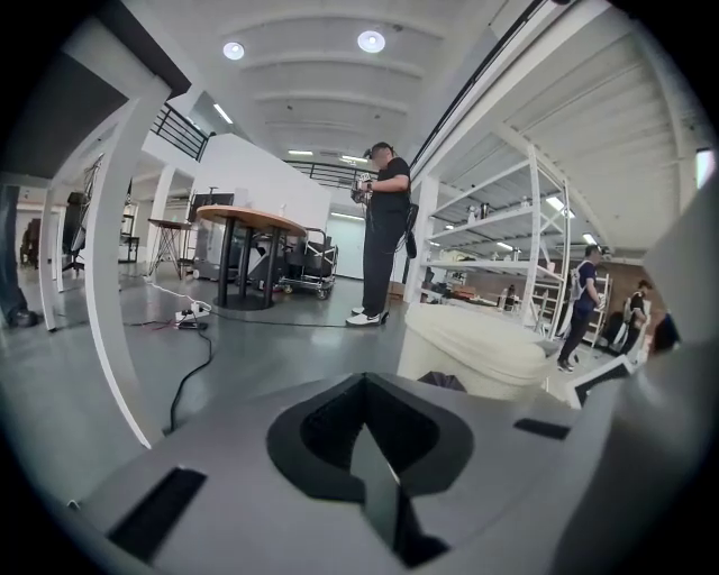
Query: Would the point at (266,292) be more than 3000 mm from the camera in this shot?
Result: no
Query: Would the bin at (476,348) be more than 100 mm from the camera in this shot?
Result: yes
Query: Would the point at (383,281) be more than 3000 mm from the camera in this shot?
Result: no
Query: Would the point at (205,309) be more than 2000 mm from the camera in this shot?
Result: no
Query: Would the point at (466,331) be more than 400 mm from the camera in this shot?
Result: no
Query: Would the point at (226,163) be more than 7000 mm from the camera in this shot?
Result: no
